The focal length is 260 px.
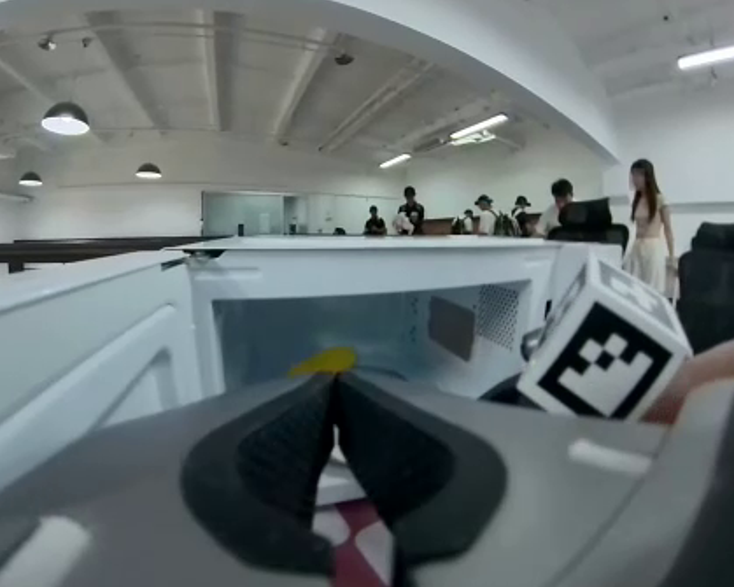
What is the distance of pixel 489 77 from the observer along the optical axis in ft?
4.71

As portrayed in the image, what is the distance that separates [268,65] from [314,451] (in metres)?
3.95

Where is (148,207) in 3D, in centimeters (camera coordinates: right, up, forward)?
(-376.8, 136.4, 347.5)

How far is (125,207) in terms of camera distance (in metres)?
3.27

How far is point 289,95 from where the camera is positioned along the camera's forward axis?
3.12m

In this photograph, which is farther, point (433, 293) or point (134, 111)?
point (134, 111)

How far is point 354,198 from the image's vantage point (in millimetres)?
4929

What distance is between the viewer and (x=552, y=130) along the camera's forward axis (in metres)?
3.59

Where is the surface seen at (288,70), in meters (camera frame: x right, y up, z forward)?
(-0.965, 2.906, 2.612)

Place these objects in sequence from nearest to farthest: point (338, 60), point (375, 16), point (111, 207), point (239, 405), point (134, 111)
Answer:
point (239, 405)
point (375, 16)
point (338, 60)
point (134, 111)
point (111, 207)

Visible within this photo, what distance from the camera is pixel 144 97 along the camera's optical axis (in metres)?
2.36

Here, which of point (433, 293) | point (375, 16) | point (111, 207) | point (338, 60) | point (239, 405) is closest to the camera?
point (239, 405)

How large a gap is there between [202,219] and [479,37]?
456.3 cm

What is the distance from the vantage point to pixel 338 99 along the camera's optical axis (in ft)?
10.79

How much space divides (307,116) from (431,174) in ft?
8.95

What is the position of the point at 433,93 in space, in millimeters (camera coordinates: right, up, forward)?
(1080, 2855, 3199)

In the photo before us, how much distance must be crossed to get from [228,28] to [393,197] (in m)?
4.30

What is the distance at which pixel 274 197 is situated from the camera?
4427 millimetres

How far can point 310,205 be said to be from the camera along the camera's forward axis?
4.59m

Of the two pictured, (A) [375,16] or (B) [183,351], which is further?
(A) [375,16]

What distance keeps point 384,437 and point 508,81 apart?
7.627 ft

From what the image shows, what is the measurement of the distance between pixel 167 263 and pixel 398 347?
0.44 meters

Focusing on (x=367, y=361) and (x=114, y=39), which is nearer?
(x=367, y=361)
